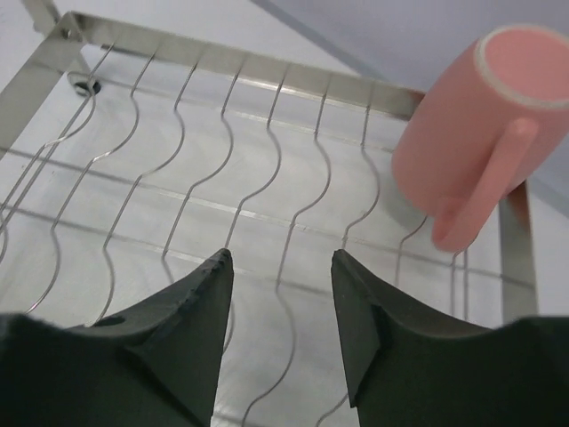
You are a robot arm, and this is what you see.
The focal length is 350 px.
- How far is the cup displaced sideways from the gripper fingers?
- Probably 107 mm to the right.
- Looking down the gripper's axis, how far ahead of the tips is the cup?
- 70 mm from the fingertips.
